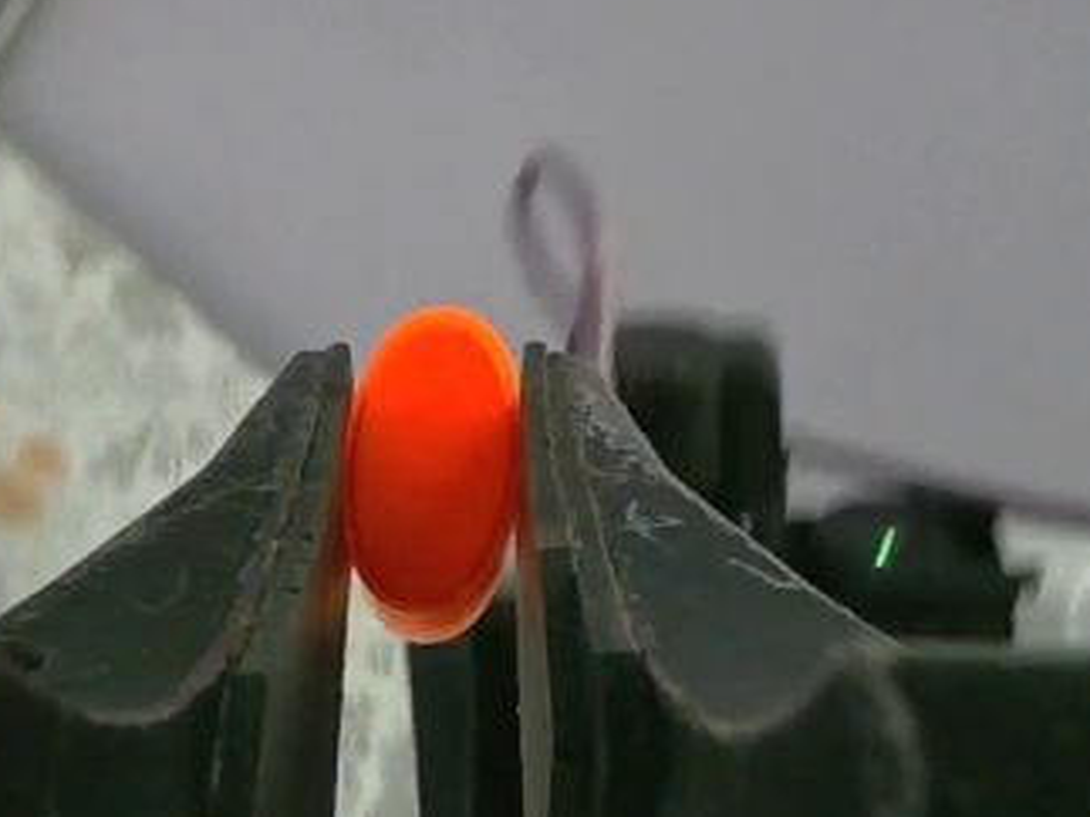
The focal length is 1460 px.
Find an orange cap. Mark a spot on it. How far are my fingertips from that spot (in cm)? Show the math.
Where the fingertips would meet: at (451, 387), depth ≈ 14.9 cm
Orange cap: at (440, 410), depth ≈ 12.4 cm
Ahead = object depth − fingertip depth = 12.4 − 14.9 = -2.5 cm
Right of the fingertips ≈ -0.1 cm
Down from the fingertips ≈ -0.1 cm
Distance = √(ahead² + right² + down²) = √((-2.5)² + (-0.1)² + (-0.1)²) = 2.5 cm
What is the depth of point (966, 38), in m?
0.768
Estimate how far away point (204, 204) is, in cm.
90.8
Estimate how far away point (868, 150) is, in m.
0.792
